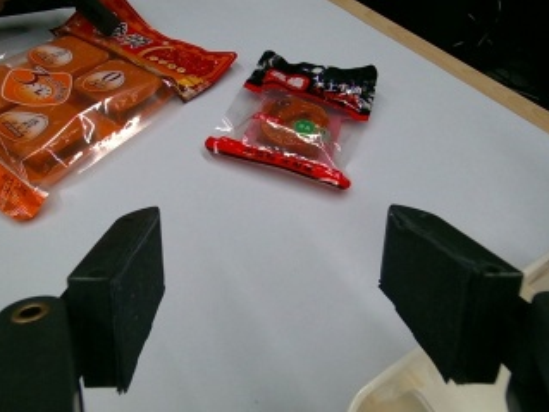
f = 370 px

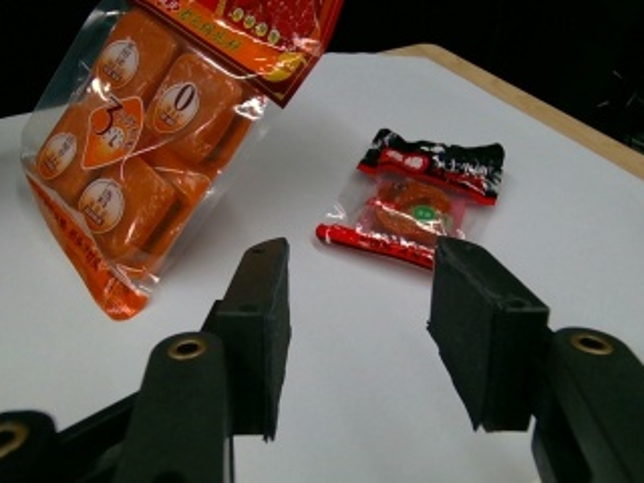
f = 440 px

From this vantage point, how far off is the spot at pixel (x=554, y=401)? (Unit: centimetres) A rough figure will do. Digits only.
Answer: 7
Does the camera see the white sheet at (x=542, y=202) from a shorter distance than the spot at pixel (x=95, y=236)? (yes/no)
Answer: No.
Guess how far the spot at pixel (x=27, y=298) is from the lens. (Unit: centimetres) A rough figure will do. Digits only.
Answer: 28
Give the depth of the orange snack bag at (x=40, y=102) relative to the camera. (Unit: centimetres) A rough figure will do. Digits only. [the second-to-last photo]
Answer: 28
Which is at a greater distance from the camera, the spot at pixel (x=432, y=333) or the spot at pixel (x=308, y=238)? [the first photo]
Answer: spot at pixel (x=308, y=238)
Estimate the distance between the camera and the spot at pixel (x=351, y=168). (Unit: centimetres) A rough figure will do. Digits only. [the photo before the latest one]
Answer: 31
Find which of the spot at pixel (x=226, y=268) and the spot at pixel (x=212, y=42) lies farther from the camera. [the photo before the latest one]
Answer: spot at pixel (x=212, y=42)
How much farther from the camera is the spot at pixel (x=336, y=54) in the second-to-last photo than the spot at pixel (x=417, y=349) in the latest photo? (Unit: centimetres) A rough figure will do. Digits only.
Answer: 16
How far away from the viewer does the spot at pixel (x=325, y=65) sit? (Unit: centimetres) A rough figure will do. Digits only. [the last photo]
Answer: 55
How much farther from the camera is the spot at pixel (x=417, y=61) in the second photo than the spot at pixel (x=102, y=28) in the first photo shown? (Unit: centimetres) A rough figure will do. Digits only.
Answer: 19
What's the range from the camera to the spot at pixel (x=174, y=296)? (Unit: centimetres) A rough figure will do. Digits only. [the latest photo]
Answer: 29
